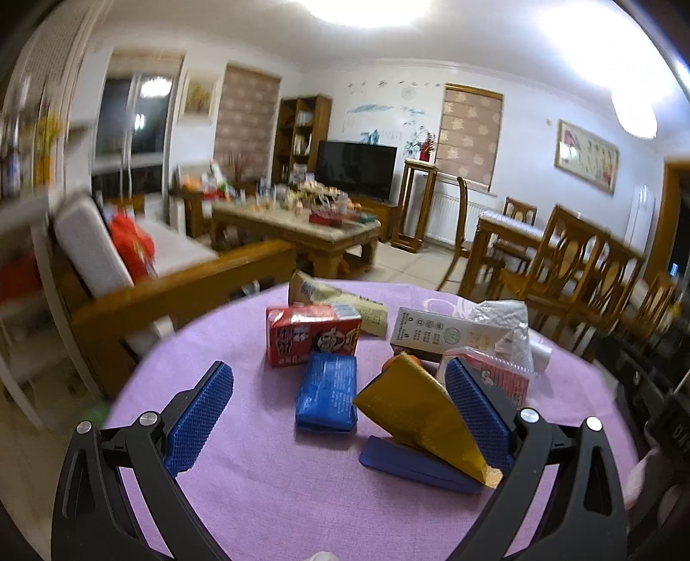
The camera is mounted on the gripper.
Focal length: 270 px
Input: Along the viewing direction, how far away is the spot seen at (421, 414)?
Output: 18.2cm
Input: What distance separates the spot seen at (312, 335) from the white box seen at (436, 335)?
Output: 12.5cm
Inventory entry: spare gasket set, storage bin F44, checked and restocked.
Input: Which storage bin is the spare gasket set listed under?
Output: The spare gasket set is listed under storage bin F44.
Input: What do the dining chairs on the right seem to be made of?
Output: They seem to be made of wood.
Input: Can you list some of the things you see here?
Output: Packets, boxes, a cloth-covered table, chairs, a sofa, a television, a bookcase and window blinds.
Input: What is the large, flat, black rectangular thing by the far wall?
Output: It looks like a television.
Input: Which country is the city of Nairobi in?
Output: Nairobi is in Kenya.
